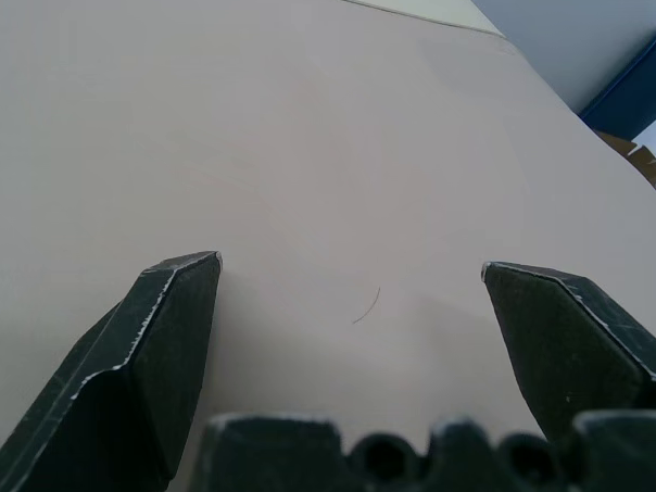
* **the point at 610,394 camera distance:** 6.2 cm
* **depth reading for the point at 356,374:** 10.8 cm
* **the point at 293,260 camera range:** 12.5 cm
* **the point at 551,376 vs the point at 265,277 nearer camera:** the point at 551,376
